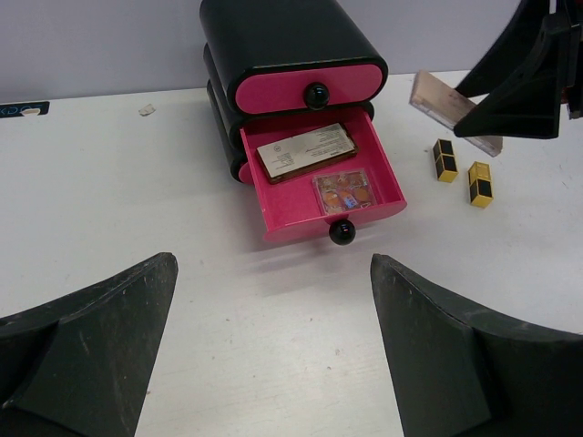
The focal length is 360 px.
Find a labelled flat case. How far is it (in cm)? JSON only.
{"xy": [305, 150], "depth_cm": 45.3}
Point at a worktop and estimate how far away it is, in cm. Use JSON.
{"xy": [119, 201], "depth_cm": 48.0}
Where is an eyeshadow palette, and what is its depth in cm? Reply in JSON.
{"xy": [345, 191], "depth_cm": 44.3}
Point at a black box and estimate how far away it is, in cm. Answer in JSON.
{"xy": [274, 31], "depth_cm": 41.8}
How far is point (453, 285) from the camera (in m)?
0.45
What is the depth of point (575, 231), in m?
0.52
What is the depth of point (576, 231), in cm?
52.1
